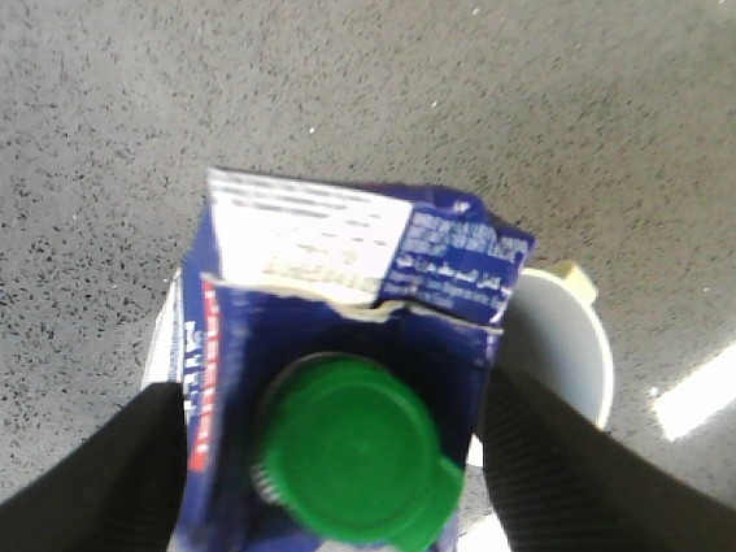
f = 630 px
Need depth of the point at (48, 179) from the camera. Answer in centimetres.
Estimated at 30.0 centimetres.
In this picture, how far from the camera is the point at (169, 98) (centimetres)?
33.0 centimetres from the camera.
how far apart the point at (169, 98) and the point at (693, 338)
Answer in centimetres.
approx 36.3 centimetres
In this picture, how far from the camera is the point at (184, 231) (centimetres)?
Estimated at 32.3 centimetres.
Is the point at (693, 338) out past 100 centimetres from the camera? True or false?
False
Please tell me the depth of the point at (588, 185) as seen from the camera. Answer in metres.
0.426 metres, roughly.
